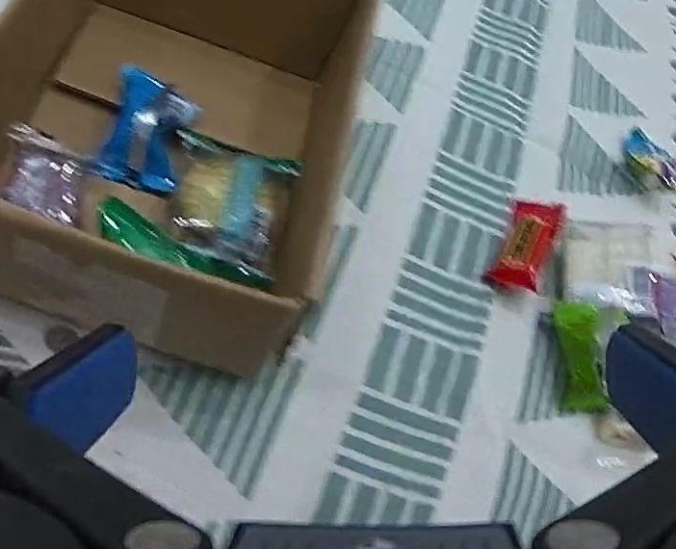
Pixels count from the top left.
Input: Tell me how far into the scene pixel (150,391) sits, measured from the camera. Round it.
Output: 31 cm
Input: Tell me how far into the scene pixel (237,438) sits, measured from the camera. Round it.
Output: 32 cm
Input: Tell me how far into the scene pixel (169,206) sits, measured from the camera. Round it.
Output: 33 cm
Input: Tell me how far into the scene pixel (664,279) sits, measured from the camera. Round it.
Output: 41 cm
